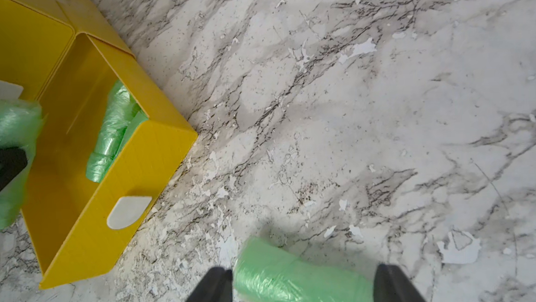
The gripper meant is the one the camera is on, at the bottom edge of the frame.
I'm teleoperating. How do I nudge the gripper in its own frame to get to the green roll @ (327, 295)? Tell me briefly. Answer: Roughly 2.1 centimeters right, 10.4 centimeters down and 6.9 centimeters forward.
